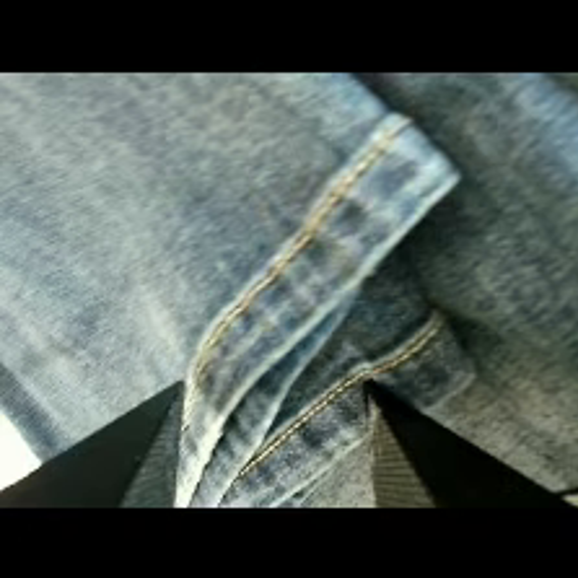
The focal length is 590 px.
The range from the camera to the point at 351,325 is 0.14 meters.
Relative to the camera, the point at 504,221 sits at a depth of 0.12 meters.
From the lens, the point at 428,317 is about 0.14 meters away.
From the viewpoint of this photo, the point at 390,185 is 0.12 meters away.
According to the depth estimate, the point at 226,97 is 0.13 meters from the camera.
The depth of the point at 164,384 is 0.20 meters.
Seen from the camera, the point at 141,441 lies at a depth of 0.12 meters.
